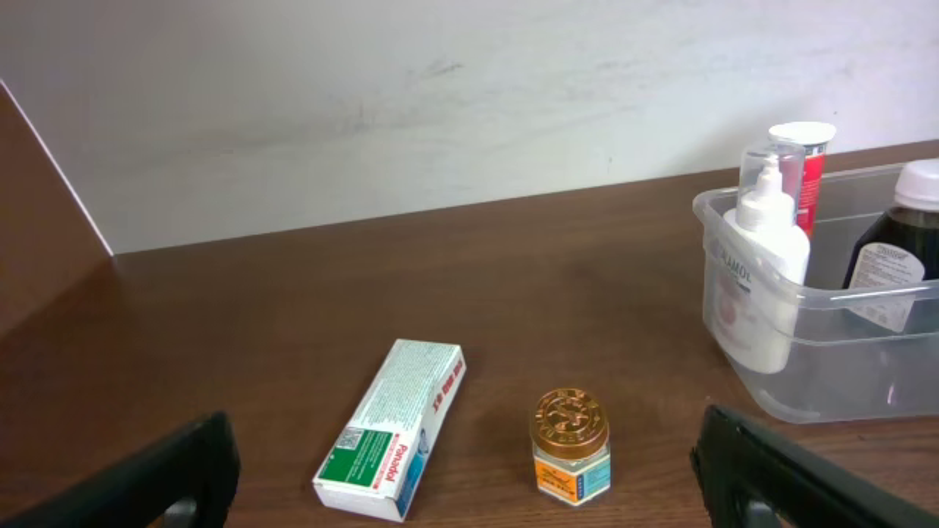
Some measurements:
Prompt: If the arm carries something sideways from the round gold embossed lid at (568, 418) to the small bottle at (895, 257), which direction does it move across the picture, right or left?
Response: right

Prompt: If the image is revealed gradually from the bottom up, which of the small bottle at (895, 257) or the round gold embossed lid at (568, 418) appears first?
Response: the round gold embossed lid

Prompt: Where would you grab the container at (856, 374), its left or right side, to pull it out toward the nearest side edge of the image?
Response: right

